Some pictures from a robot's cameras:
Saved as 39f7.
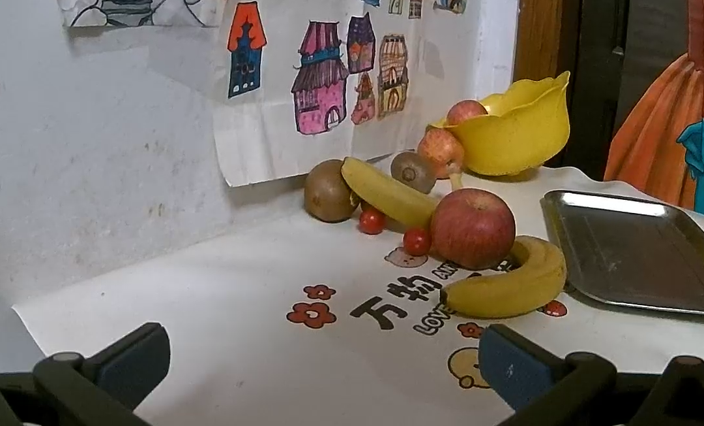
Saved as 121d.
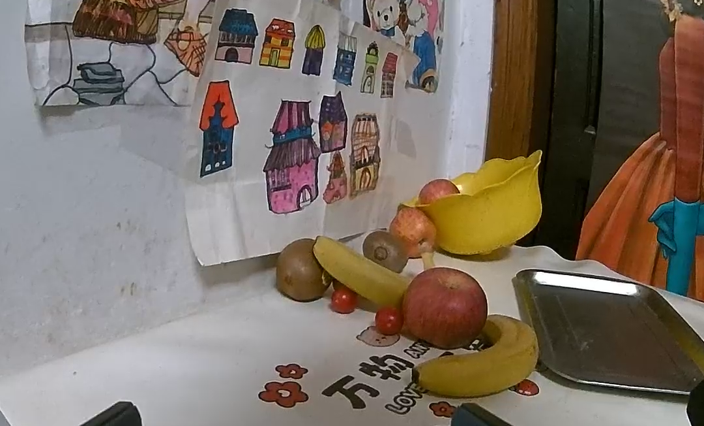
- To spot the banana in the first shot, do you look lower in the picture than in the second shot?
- No
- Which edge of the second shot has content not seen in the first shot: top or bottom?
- Top
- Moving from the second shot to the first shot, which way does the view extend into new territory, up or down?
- Down
